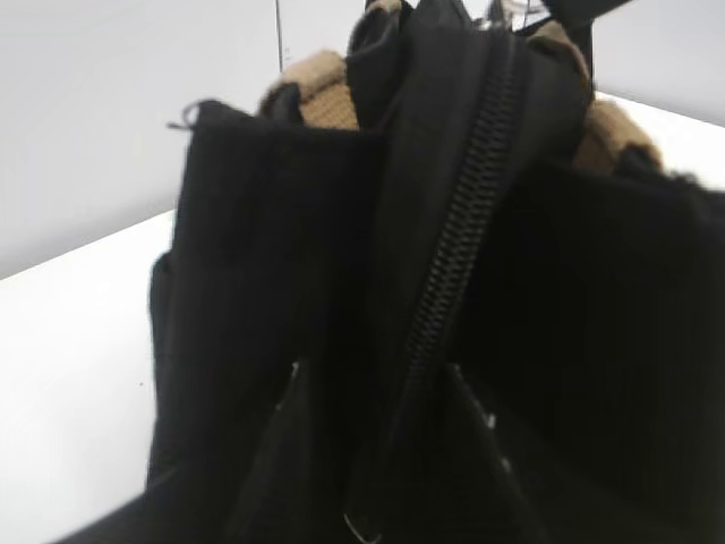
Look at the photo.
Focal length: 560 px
Q: If you measured from the camera, would the point at (35,133) or the point at (221,20) be closer?
A: point at (35,133)
Q: Which is further into the scene, the point at (84,286) or the point at (722,101)?
A: point at (722,101)
Q: Which of these is closer to the viewer: the point at (715,51) or the point at (10,291)?
A: point at (10,291)
Q: Estimate the real-world distance between the point at (10,291) and the point at (722,101). Answer in m.
A: 0.693
Q: Tell me the distance from the viewpoint to the point at (702,142). Answer in m.
A: 0.565
Q: What's the spatial distance between the point at (221,20) and the point at (715,51)? Answer in m.
A: 0.510
